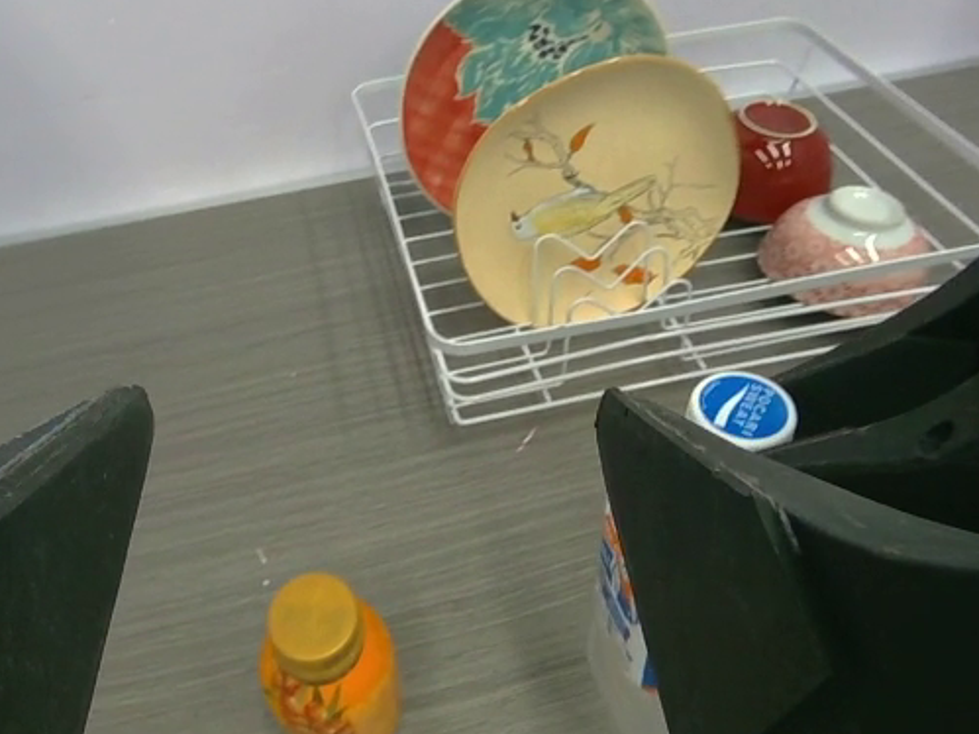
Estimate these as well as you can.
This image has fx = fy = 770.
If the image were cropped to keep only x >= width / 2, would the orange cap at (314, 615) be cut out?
yes
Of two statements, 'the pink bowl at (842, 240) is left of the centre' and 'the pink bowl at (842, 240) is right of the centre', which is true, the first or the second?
the second
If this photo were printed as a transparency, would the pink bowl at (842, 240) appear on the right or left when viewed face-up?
right
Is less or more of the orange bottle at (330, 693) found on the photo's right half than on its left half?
less
